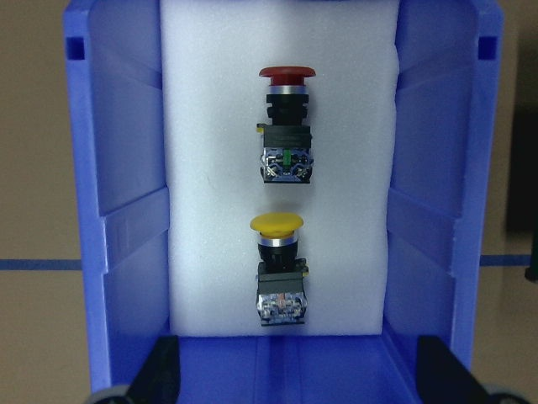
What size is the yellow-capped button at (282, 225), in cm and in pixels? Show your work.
Actual span ≈ 3.8 cm
Edge pixels: (250, 225), (302, 225)
Apparent span = 302 - 250 = 52 px
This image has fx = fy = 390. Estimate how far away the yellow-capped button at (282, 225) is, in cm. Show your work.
Distance = focal length * actual span / apparent span = 390 * 3.8 / 52 = 28.5 cm
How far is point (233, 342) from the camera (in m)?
0.314
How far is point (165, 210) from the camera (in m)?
0.294
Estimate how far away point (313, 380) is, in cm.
27.1
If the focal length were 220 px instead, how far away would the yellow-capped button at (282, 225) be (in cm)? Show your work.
Distance = focal length * actual span / apparent span = 220 * 3.8 / 52 = 16.1 cm
